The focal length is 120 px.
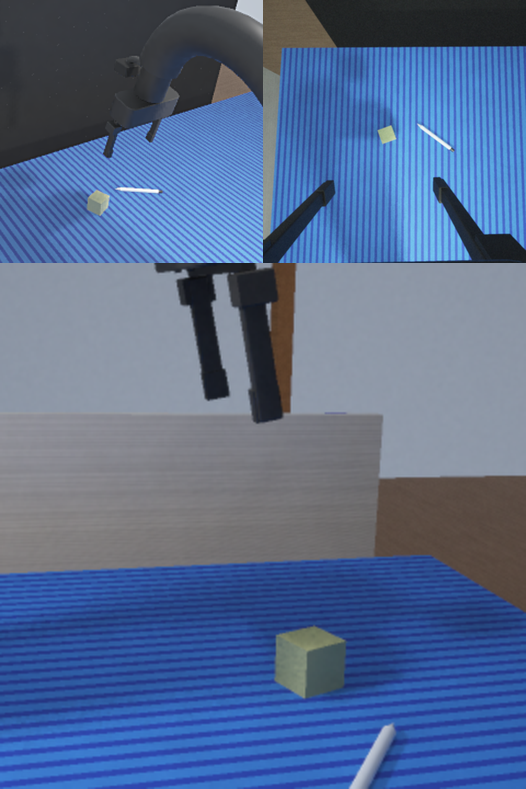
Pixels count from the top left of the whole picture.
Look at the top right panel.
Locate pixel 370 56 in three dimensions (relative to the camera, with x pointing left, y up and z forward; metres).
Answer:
(0.069, 0.218, 0.359)

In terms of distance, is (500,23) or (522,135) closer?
(522,135)

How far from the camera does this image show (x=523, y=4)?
47.5 cm

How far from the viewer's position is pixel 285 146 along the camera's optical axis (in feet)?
1.16

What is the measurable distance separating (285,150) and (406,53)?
44.1 cm

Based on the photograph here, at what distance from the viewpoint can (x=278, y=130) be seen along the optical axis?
14.01 inches

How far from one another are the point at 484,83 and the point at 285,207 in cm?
65.0

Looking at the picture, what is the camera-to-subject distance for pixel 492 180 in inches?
13.06

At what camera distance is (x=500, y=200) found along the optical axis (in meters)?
0.33

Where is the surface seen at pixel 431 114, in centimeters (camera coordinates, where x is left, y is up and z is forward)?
(-10.3, 4.6, 34.6)

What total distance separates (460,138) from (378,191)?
0.27m

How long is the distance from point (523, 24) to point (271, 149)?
48.73 inches

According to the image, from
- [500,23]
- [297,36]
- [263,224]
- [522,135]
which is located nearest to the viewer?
[522,135]

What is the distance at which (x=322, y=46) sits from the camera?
3.664 feet

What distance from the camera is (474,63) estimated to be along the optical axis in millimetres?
349

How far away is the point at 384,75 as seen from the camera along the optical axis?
0.35 m

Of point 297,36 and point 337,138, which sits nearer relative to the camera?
point 337,138
